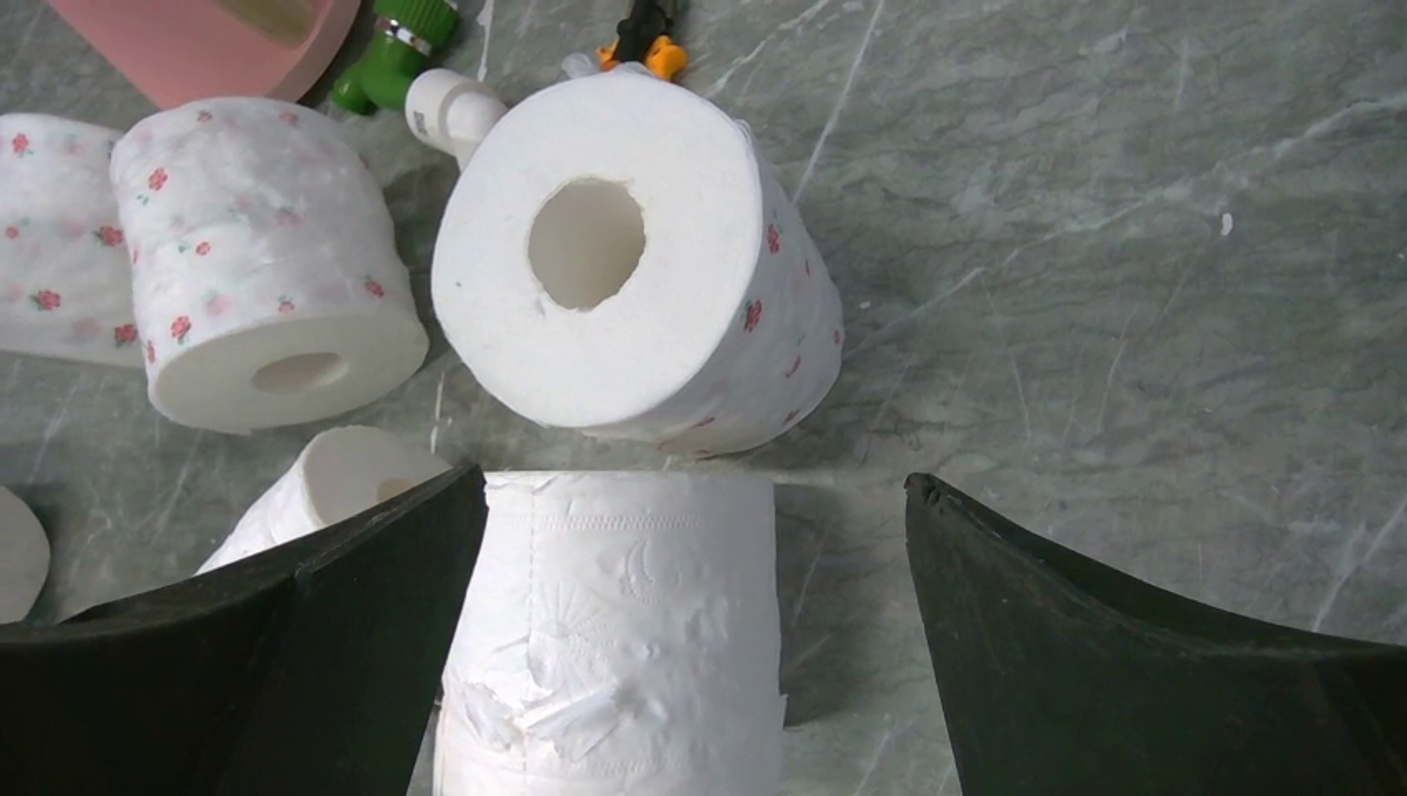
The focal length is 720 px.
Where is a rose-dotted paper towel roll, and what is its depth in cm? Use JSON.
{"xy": [281, 330], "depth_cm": 29.0}
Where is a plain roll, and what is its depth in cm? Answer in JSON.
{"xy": [613, 697], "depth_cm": 19.8}
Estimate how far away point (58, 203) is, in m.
0.339
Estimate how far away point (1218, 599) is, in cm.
23.9
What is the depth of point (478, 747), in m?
0.205
